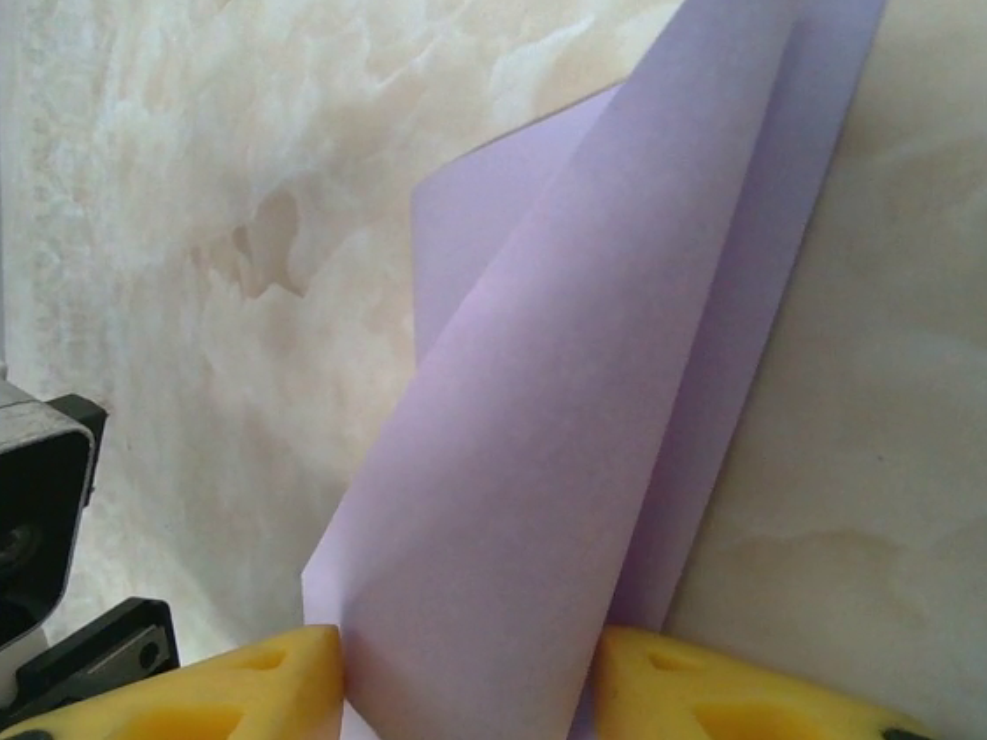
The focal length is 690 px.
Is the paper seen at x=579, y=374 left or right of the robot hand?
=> right
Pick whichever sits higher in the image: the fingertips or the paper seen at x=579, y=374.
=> the paper seen at x=579, y=374
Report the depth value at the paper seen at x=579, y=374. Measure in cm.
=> approx. 7.8 centimeters
